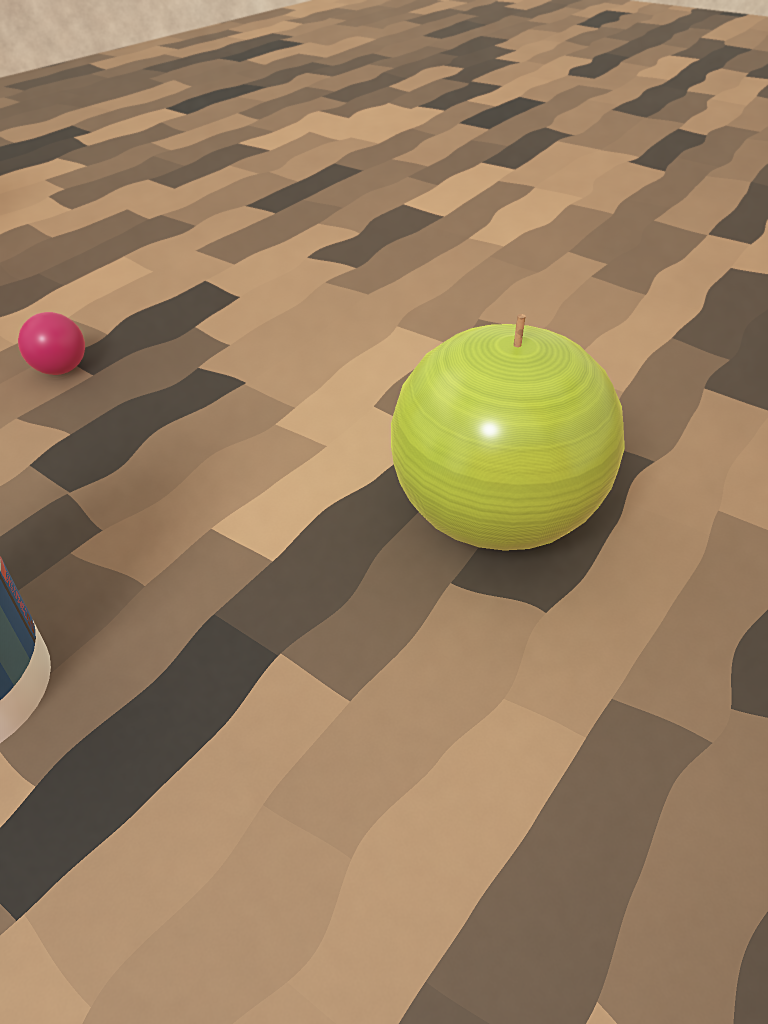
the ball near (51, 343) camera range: 338 mm.
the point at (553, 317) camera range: 396 mm.
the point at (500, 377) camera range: 228 mm.
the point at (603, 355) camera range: 369 mm.
